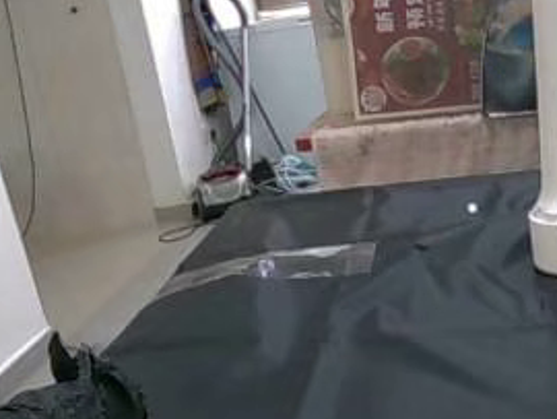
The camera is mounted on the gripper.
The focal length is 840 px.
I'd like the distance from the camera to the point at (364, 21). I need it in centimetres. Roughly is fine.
112 centimetres.
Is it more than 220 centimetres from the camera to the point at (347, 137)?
No.
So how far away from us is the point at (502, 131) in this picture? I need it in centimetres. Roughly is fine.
108 centimetres.
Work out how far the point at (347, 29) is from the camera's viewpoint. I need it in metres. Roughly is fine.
1.13 metres.
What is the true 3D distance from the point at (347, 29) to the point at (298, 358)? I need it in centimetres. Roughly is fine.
75 centimetres.
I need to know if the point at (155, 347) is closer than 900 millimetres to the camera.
Yes.
